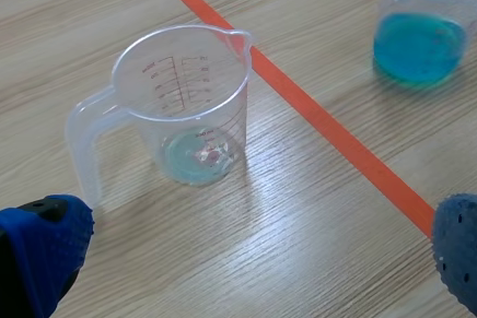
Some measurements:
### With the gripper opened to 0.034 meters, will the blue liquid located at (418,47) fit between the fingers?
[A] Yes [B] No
[B]

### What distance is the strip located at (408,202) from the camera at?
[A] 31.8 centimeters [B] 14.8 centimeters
[A]

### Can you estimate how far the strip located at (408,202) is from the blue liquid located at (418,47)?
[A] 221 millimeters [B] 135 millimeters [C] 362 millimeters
[B]

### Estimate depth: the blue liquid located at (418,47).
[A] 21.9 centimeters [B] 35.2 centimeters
[B]

